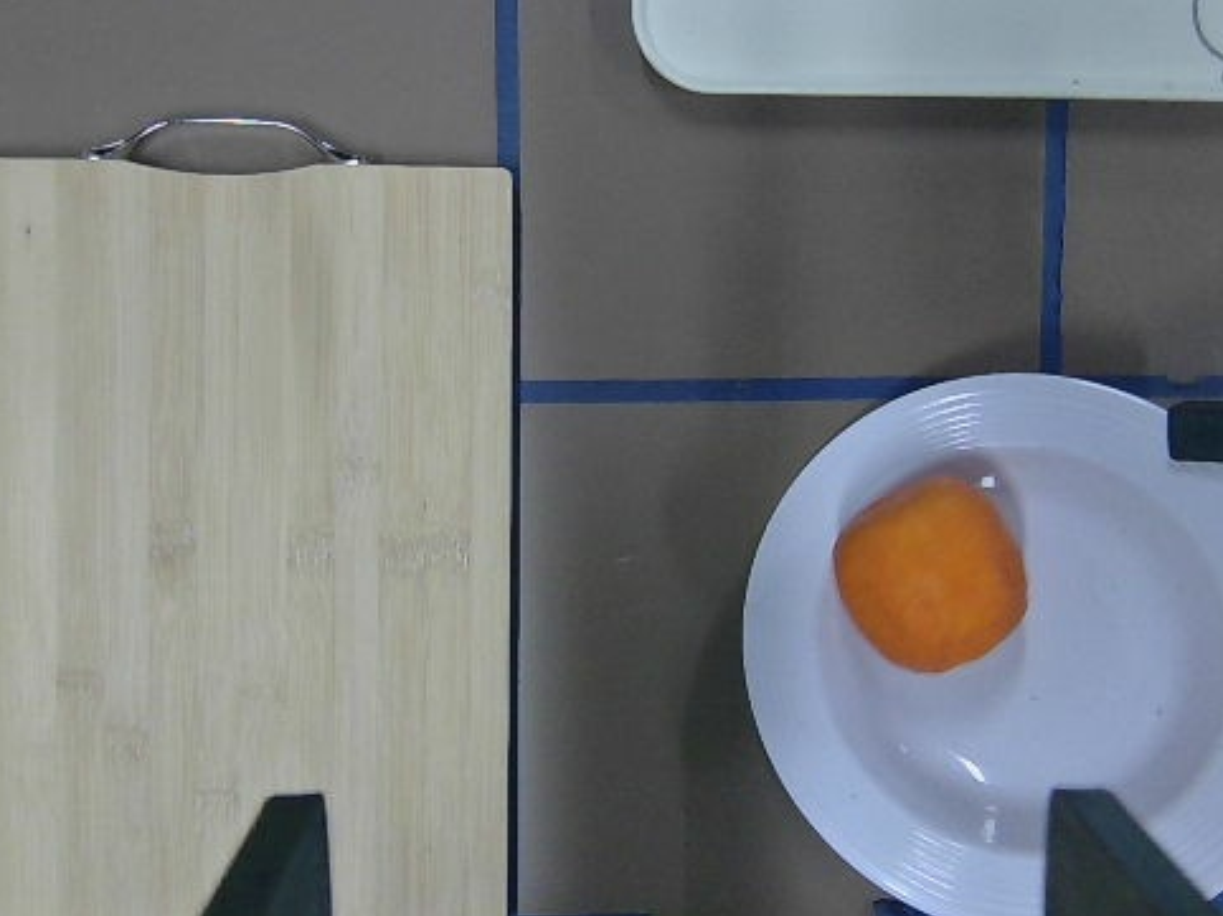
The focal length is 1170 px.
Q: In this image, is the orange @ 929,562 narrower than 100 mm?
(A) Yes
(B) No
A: A
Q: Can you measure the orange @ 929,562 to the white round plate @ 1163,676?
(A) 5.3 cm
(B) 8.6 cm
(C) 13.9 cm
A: C
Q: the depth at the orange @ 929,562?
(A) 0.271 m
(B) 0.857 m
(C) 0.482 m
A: C
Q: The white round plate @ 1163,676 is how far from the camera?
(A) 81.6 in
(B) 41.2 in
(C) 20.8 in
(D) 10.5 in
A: C
